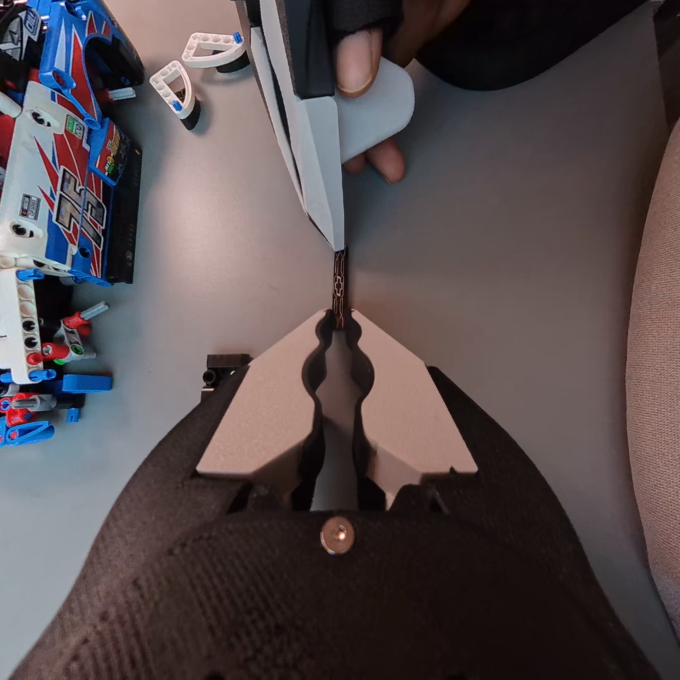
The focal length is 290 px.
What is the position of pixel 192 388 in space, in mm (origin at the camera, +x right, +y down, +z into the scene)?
(-82, 27, 159)

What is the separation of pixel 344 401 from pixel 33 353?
0.151 m

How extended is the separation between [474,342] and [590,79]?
171 mm

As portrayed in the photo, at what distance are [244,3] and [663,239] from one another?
0.217 metres

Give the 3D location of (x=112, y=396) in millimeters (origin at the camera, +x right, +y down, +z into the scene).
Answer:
(-130, 32, 163)

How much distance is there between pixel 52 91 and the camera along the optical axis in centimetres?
15.4

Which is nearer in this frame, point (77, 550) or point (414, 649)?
point (414, 649)

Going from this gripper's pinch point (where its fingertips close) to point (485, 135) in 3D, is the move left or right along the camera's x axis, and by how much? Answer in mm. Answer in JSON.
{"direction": "right", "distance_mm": 85}

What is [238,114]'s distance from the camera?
191 millimetres

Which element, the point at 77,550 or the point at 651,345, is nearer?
the point at 651,345

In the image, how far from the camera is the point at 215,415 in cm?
7.8

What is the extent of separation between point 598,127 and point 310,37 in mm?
168

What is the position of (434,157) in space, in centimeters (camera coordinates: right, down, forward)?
(5.6, -10.8, 16.9)

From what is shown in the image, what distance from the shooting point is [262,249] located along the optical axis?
170 mm

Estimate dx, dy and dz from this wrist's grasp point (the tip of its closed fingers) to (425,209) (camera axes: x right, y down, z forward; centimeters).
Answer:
(4.9, -6.0, 1.1)

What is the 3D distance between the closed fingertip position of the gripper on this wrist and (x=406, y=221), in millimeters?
66

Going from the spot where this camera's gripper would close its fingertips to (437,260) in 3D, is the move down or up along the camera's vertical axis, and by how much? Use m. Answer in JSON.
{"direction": "up", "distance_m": 0.029}

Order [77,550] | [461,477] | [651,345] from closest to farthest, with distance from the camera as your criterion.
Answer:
[461,477], [651,345], [77,550]

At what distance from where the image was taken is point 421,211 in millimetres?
163

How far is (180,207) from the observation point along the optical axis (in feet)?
0.598

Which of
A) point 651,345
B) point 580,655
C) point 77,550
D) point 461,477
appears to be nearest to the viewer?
point 580,655

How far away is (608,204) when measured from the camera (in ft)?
0.496

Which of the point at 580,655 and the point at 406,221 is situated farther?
the point at 406,221

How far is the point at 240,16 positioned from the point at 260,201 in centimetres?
8.1

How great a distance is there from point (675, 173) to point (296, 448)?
0.212m

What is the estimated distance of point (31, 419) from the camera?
0.147 meters

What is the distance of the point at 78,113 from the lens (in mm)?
162
